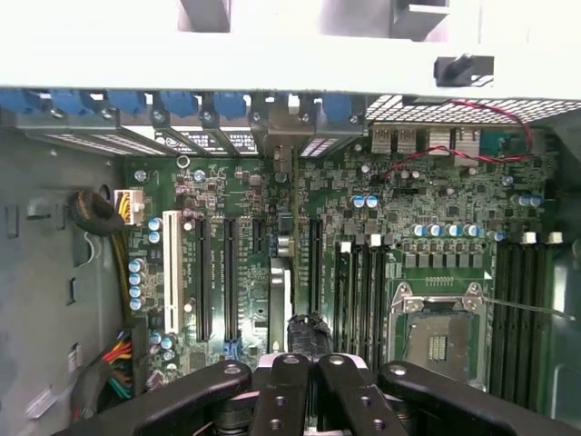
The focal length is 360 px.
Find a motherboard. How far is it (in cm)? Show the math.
Pixel: (242, 245)
Edge pixels: (130, 270), (496, 262)
Size in pixels = sqrt((496 - 130)^2 + (270 - 262)^2) = 366 px
Actual size ≈ 27.2 cm
Depth = focal length * actual size / size in pixels = 360 * 27.2 / 366 = 26.8 cm
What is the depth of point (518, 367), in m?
0.277
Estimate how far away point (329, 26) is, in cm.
26.9
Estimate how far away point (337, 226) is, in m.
0.264
